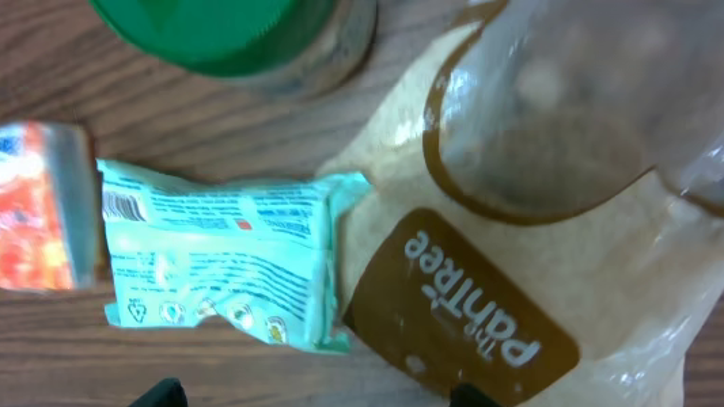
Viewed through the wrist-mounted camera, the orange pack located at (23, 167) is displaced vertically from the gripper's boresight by 0.9 inches up.
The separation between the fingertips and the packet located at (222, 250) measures 3.8 inches.
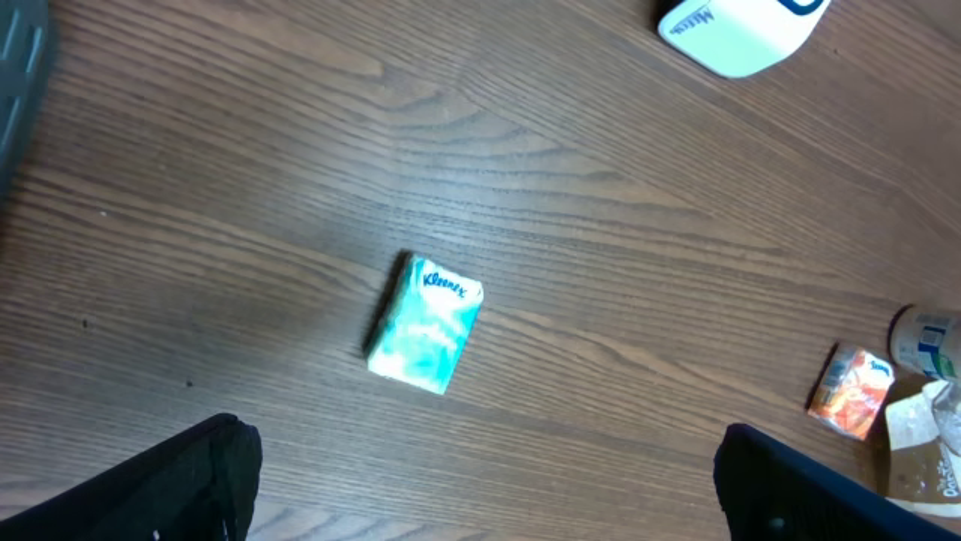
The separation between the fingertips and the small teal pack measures 8.0 inches.
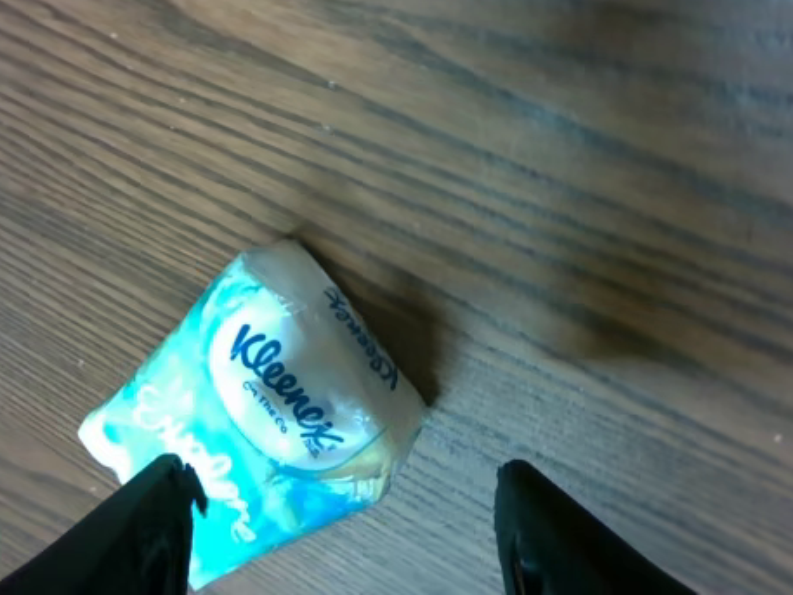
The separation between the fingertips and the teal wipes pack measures 1.0 inches.
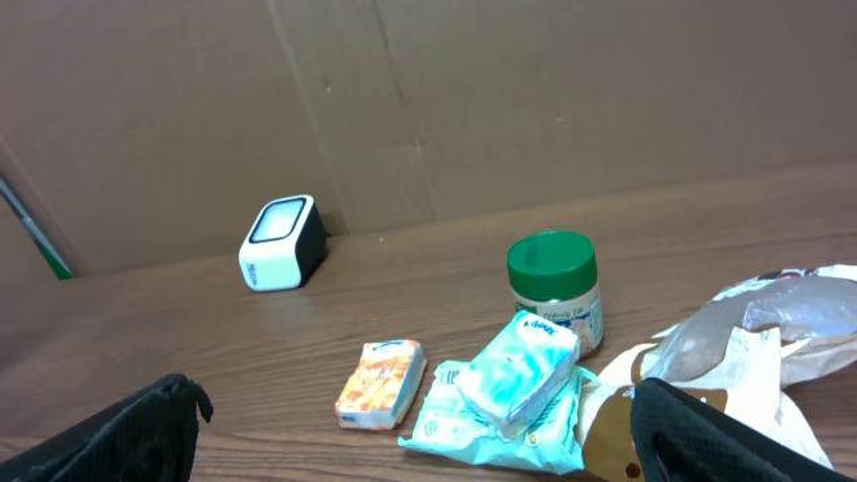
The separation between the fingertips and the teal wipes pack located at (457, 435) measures 8.2 inches.
